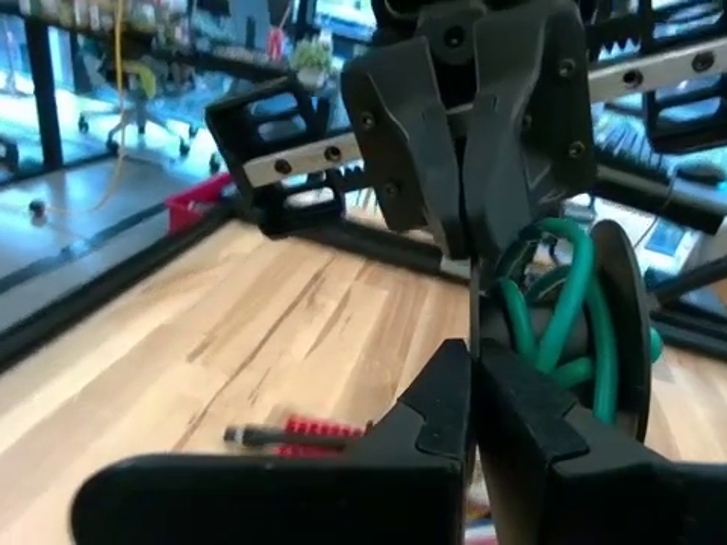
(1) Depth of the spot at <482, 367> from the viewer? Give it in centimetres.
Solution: about 8.5 centimetres
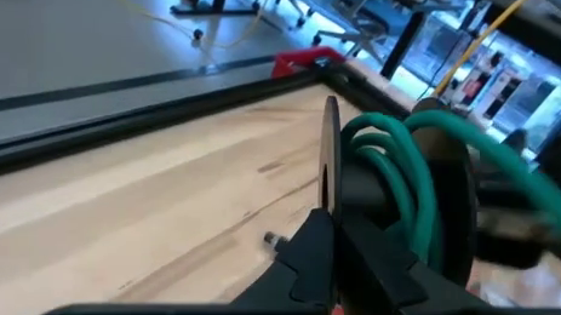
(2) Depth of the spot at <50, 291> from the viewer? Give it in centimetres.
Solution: about 26.3 centimetres
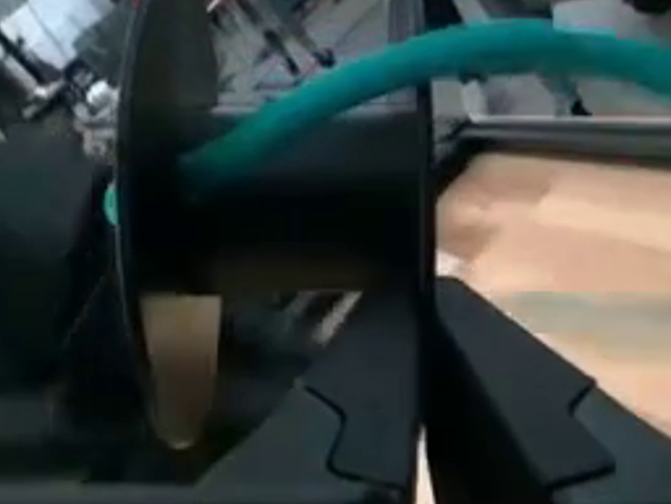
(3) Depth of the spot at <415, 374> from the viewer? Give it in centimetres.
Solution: about 7.7 centimetres
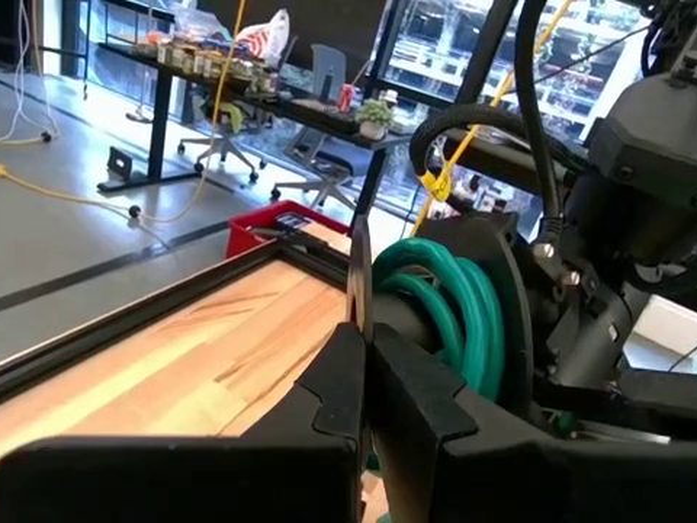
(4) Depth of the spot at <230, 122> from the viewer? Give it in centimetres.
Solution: about 347.1 centimetres
